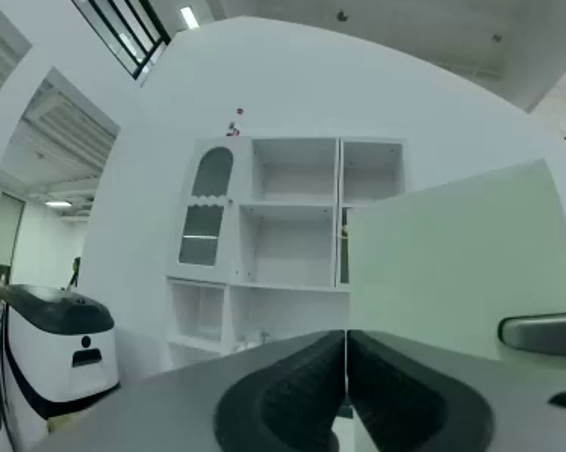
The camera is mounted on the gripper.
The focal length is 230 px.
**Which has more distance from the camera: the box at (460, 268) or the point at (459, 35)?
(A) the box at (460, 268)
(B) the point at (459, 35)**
(B) the point at (459, 35)

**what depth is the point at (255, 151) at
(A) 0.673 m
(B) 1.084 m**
(B) 1.084 m

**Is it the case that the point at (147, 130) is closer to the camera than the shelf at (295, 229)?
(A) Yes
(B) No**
(B) No

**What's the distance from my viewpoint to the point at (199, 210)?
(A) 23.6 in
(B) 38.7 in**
(B) 38.7 in

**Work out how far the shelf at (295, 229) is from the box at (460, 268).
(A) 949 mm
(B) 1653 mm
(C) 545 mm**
(A) 949 mm

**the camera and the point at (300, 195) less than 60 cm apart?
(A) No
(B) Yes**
(A) No

